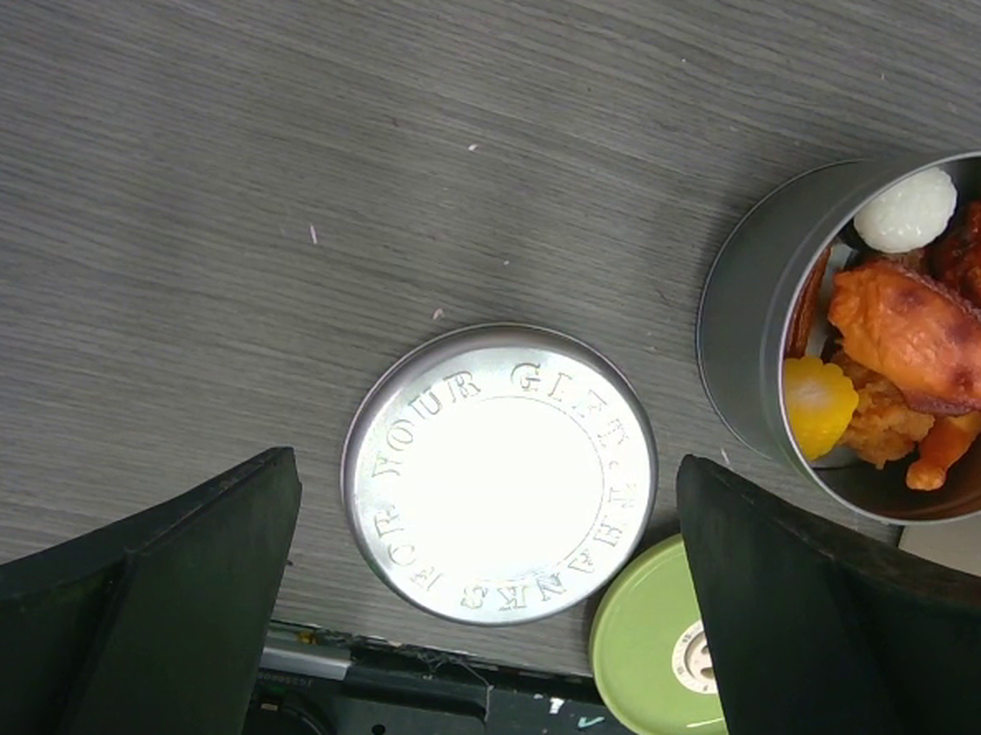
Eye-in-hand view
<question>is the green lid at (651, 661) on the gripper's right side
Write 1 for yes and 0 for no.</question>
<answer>1</answer>
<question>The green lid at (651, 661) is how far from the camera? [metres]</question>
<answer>~0.301 m</answer>
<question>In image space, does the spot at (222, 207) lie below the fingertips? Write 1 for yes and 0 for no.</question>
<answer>0</answer>
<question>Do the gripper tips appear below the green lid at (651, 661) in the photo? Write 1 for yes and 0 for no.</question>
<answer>0</answer>
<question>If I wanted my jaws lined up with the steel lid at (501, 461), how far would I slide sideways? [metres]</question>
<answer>right 0.004 m</answer>
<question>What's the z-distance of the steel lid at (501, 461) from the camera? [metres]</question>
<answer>~0.263 m</answer>
